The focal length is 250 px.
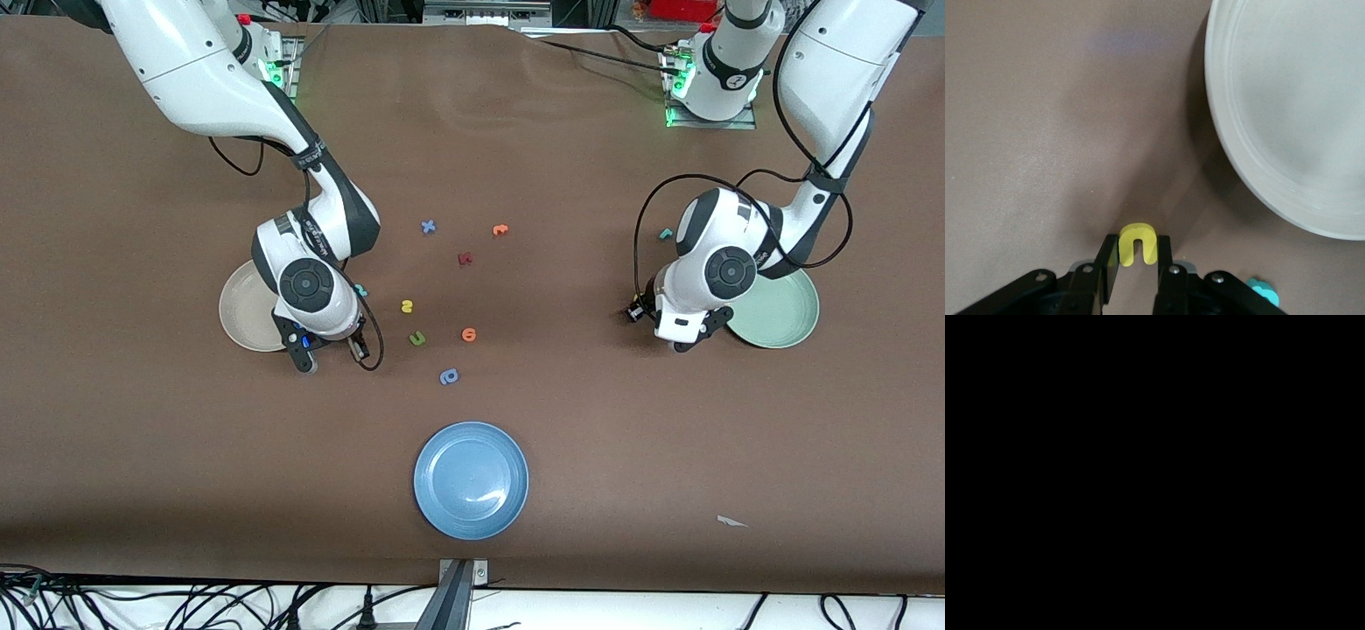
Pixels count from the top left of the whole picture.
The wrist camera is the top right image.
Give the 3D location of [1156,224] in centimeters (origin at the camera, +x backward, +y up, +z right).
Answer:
(-15.9, -4.1, 0.0)

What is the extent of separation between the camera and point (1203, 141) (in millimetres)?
154

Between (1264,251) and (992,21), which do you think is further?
(1264,251)

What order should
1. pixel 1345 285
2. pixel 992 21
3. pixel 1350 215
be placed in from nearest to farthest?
pixel 992 21 → pixel 1350 215 → pixel 1345 285

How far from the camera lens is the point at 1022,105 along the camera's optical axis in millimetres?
142

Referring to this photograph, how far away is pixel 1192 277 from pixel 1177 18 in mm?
137

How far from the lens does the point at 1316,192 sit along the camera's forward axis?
15.9cm

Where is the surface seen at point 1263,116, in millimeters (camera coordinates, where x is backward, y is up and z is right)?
(-149, 25, 63)

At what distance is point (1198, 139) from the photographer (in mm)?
153

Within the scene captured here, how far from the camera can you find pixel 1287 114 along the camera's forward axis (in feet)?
0.498

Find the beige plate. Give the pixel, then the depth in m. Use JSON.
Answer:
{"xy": [1286, 118], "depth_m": 0.152}

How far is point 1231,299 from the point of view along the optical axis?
0.317 ft

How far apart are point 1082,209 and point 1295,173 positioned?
133 mm

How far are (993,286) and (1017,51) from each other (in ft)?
0.460

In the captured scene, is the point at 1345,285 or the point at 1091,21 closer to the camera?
the point at 1091,21

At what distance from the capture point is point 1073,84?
14.3 centimetres

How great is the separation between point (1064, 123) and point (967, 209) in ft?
0.249

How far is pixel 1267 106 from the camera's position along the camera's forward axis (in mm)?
149
